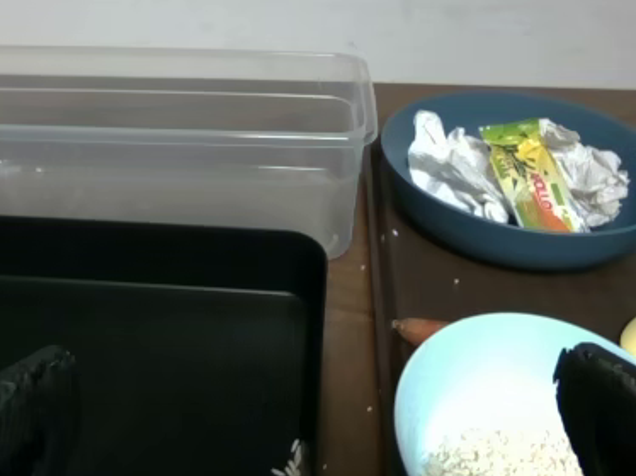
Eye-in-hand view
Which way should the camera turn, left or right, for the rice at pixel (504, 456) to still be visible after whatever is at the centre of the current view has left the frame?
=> right
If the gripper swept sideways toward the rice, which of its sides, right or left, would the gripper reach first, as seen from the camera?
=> left
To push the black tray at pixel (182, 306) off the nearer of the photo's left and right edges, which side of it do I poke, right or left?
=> right
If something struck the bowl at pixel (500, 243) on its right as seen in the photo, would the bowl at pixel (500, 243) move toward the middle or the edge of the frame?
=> the middle
